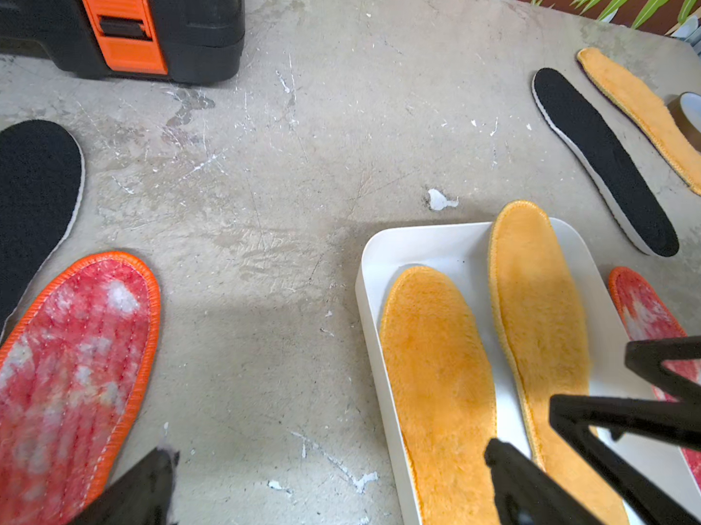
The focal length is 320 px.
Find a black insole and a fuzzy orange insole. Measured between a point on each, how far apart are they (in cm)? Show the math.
Black insole: pixel (574, 117), depth: about 36.9 cm
Fuzzy orange insole: pixel (538, 312), depth: about 23.1 cm
Offset across the image: about 23.3 cm
Depth offset = 36.9 - 23.1 = 13.8 cm
Total distance = sqrt(offset across the image^2 + depth offset^2) = sqrt(23.3^2 + 13.8^2) = 27.1 cm
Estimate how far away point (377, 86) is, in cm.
32.1
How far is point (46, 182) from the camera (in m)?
0.21
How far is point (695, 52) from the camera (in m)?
0.58
